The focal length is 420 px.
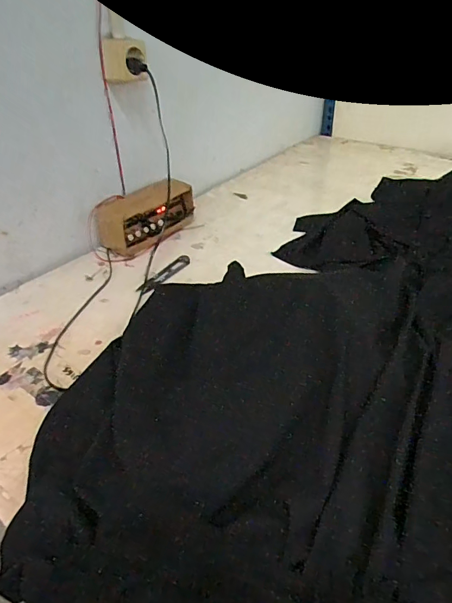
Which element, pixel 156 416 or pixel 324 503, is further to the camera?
pixel 156 416

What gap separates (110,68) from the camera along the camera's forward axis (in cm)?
66.7

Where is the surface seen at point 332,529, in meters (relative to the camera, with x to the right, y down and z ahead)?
(0.084, 0.180, 0.330)

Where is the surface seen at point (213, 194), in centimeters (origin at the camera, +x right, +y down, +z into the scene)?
(-2.8, -23.7, 92.9)

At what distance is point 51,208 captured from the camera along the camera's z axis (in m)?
0.68

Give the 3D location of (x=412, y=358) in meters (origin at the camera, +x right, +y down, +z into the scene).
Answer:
(0.199, 0.061, 0.446)

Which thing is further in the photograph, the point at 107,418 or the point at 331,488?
the point at 107,418

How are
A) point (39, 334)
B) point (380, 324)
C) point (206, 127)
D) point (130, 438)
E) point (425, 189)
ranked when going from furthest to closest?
1. point (206, 127)
2. point (425, 189)
3. point (39, 334)
4. point (380, 324)
5. point (130, 438)

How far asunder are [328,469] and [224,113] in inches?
32.75

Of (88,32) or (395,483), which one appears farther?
(88,32)

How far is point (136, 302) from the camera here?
24.75 inches

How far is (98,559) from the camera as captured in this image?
1.055 feet

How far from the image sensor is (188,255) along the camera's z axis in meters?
0.72

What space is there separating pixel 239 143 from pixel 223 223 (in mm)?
310

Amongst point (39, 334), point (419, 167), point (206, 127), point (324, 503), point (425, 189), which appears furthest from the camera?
point (419, 167)

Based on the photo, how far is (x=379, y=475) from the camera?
0.35 meters

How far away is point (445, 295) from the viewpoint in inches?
21.34

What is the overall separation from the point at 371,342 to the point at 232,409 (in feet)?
0.58

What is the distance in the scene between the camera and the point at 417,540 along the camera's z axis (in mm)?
313

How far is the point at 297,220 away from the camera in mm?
820

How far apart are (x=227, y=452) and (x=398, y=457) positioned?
0.15m

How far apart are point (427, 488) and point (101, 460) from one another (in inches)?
10.84

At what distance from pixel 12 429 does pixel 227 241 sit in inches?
18.37
